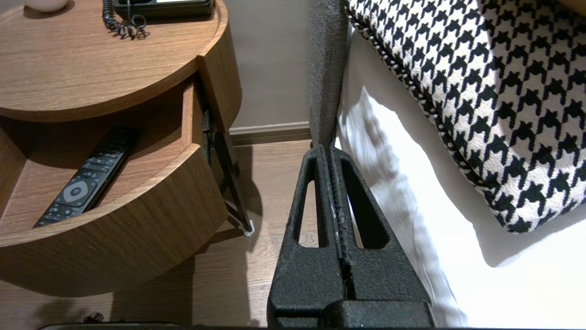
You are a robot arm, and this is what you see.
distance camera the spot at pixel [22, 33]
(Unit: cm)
48.1 cm
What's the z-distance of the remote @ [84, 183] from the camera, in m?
0.388 m
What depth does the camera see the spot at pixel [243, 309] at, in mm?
763 mm
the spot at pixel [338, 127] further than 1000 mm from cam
no
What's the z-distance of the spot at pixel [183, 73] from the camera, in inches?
16.2 in
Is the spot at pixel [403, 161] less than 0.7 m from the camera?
yes
